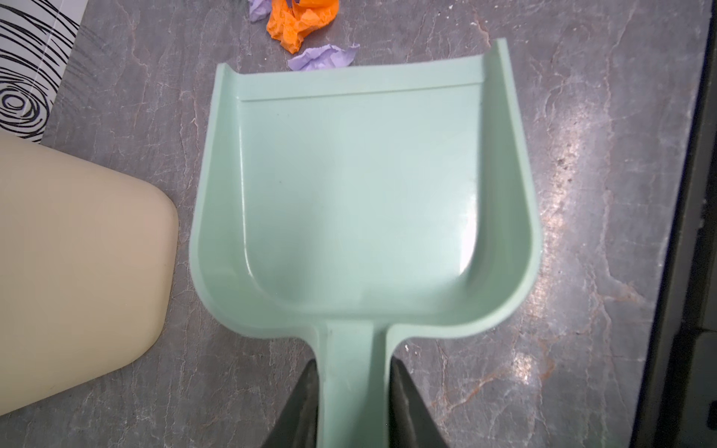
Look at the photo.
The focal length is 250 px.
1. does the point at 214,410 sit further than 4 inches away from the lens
yes
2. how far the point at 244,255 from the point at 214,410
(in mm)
203 millimeters
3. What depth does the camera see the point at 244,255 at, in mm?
131 millimeters
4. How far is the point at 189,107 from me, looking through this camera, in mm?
295 millimeters
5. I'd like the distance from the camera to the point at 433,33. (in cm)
23.0 centimeters
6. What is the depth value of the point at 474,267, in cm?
11.7 centimeters
